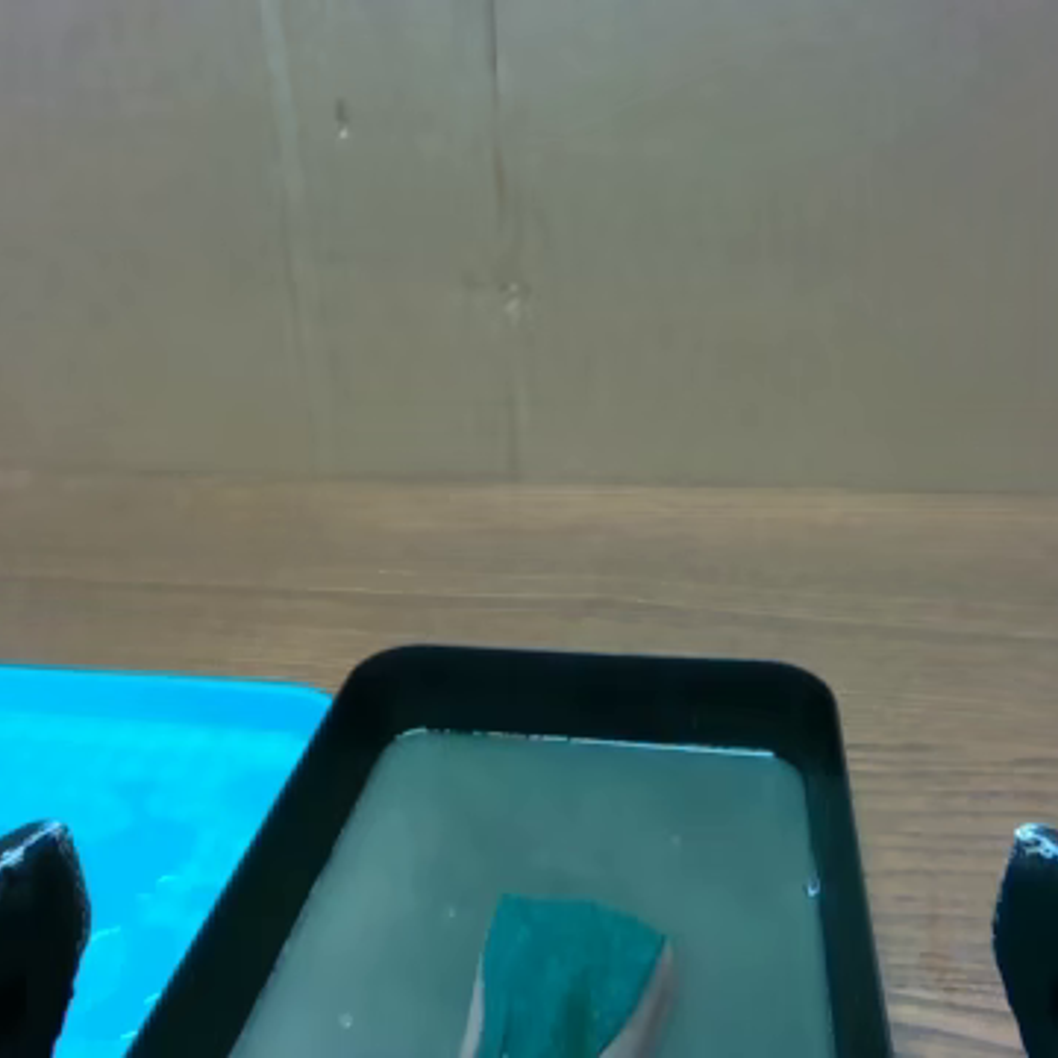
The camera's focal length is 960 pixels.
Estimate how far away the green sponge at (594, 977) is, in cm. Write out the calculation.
Physical size ≈ 5.5 cm
Edge pixels: (480, 977), (671, 977)
Size in pixels = 671 − 480 = 191 px
Depth = focal length × physical size / size in pixels = 960 × 5.5 / 191 = 27.6 cm
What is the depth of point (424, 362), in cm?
63.4
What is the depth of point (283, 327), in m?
0.644
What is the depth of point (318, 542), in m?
0.588
